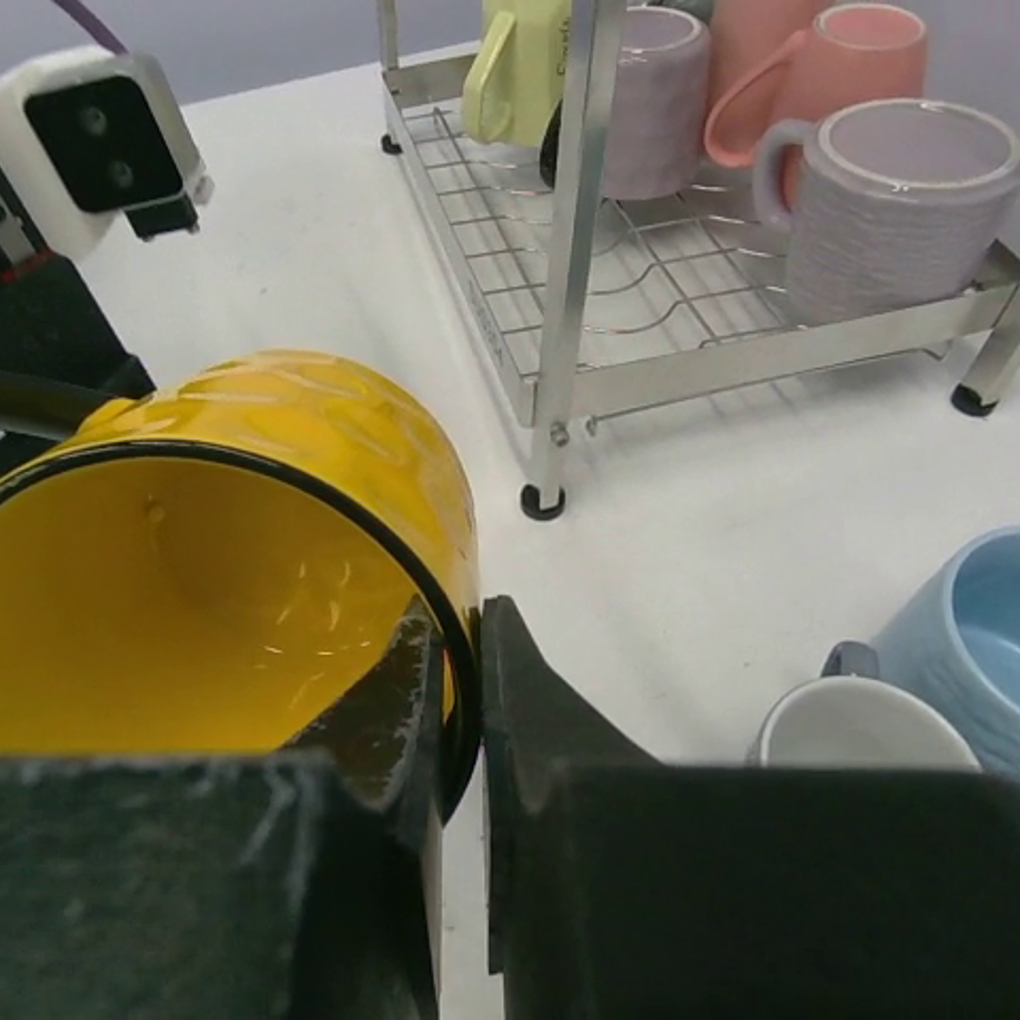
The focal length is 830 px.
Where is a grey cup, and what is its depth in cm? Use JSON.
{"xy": [908, 190], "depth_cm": 36.9}
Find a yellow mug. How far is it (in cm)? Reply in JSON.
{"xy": [181, 583], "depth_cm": 18.0}
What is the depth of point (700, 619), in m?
0.389
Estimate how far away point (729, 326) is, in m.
0.519
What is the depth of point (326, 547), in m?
0.185
